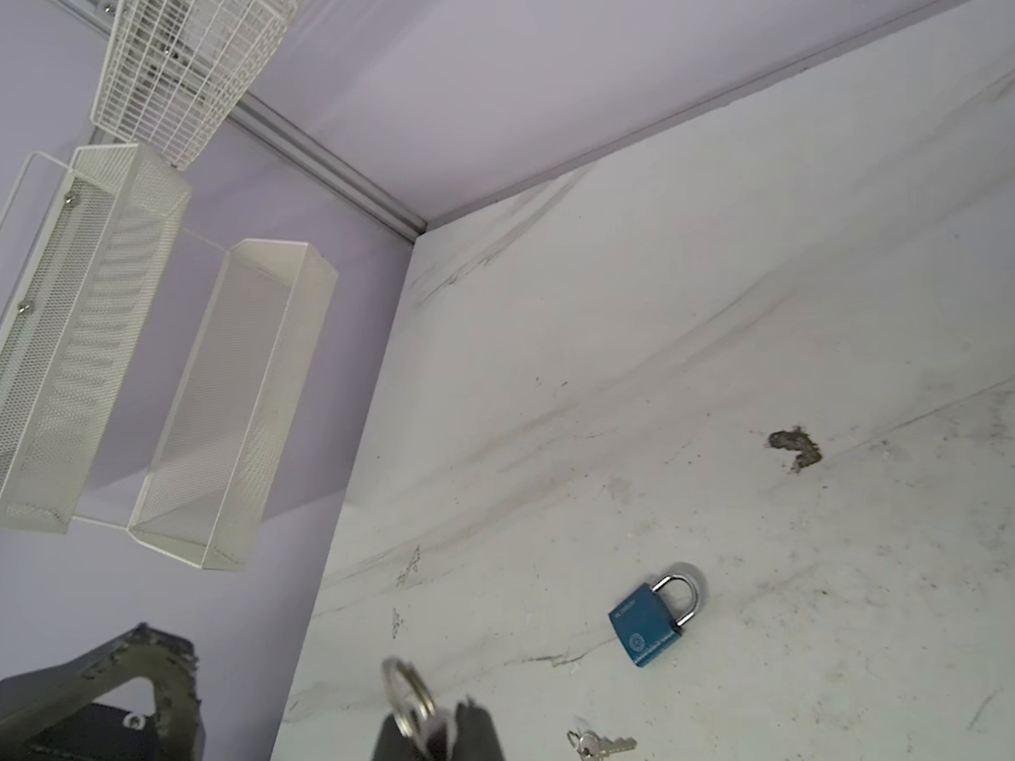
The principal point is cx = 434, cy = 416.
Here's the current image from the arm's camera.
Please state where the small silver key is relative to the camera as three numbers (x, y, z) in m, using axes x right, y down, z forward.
0.000, 0.047, 0.085

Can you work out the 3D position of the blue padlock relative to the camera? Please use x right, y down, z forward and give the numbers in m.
0.141, 0.129, 0.369

